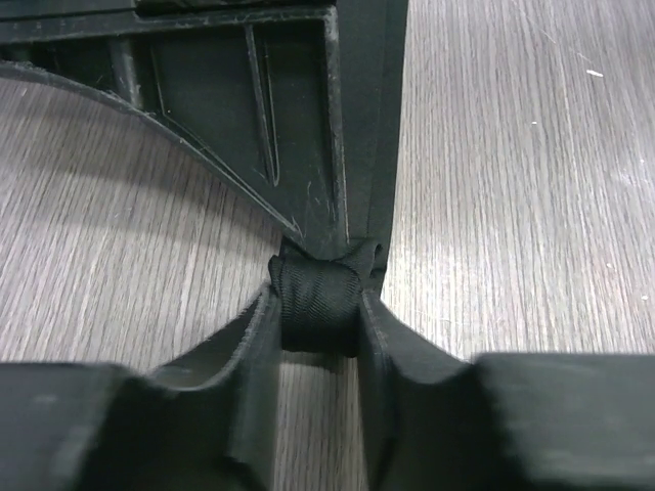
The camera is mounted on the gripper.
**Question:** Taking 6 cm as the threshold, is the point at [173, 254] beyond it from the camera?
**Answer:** Yes

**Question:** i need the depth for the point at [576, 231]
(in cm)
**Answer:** 17.7

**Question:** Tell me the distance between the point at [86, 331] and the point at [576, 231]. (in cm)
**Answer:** 20.3

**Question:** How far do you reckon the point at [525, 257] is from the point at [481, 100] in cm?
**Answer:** 8.3

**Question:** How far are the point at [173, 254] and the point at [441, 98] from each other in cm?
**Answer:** 14.5

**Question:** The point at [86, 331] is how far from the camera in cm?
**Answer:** 14.3

